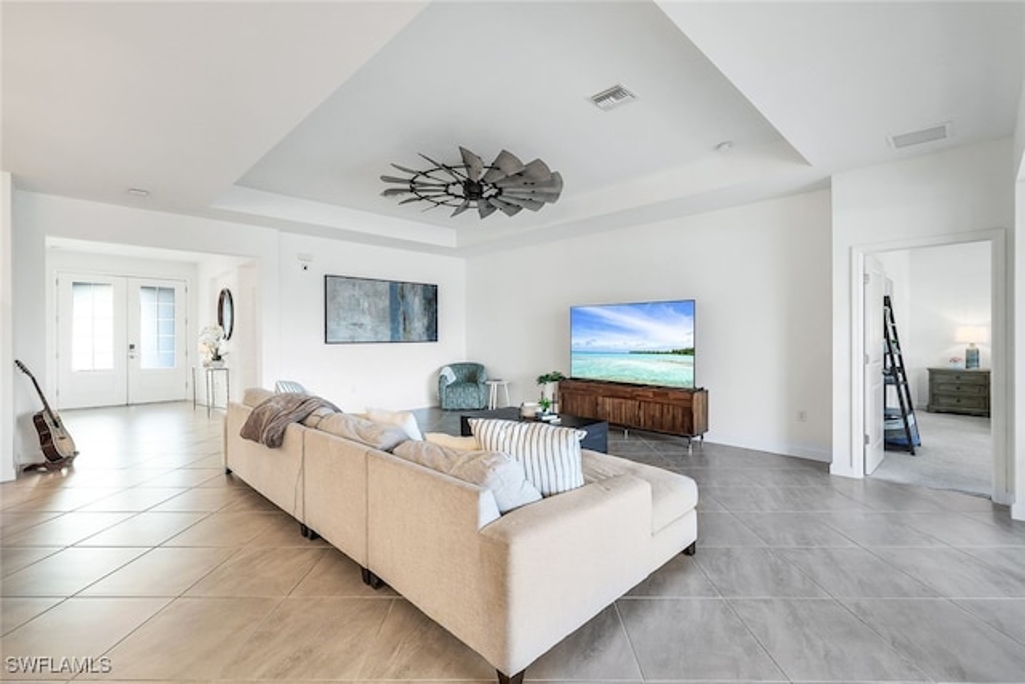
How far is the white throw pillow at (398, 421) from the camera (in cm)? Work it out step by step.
Edge pixels: (367, 409), (423, 436)
True span ≈ 36.8 cm
Span in the image = √((423 − 367)² + (436 − 409)²) = 62 px
Focal length ≈ 450 px
Depth = focal length × true span ÷ span in the image = 450 × 36.8 ÷ 62 = 267.1 cm
